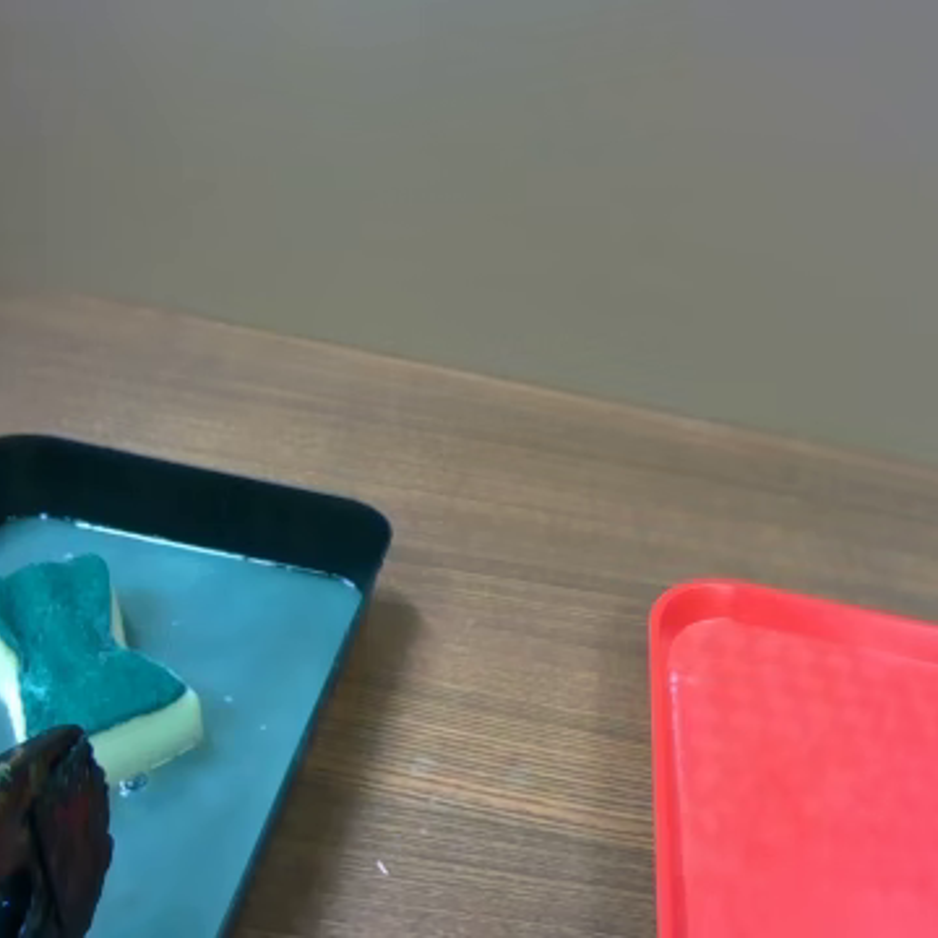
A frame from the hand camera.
The tray @ [819, 694] sideways from the fingers: how far in cm?
Answer: Right by 13.2 cm.
